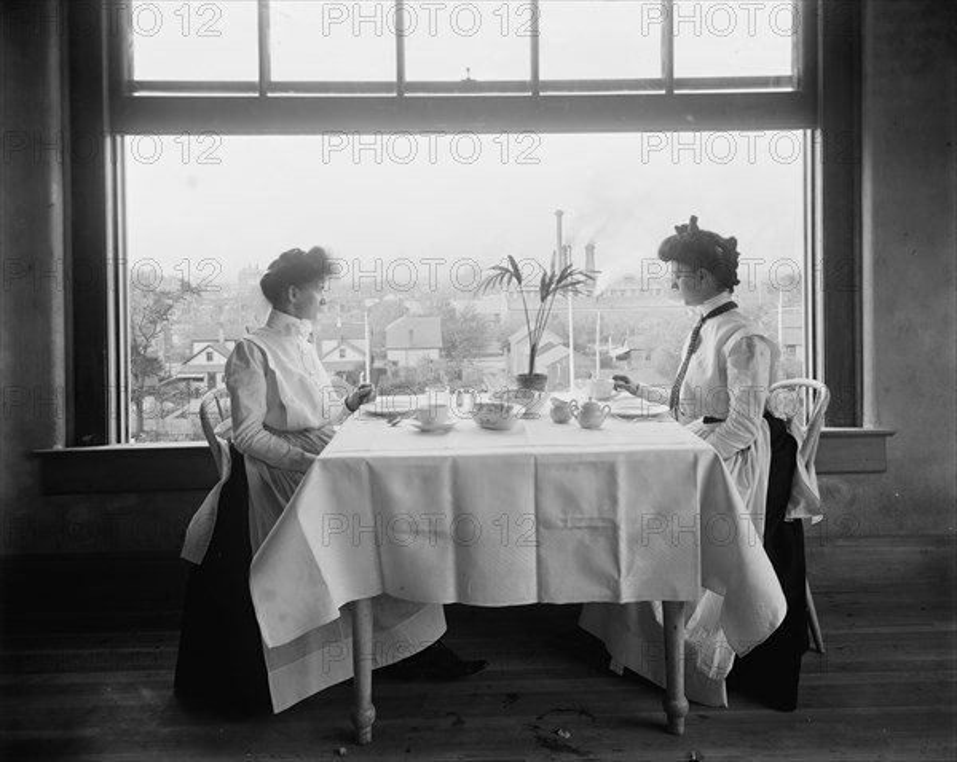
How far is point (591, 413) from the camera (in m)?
2.383
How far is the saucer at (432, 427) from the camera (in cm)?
235.2
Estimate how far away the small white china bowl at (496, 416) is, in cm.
238.3
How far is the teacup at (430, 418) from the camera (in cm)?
233.8
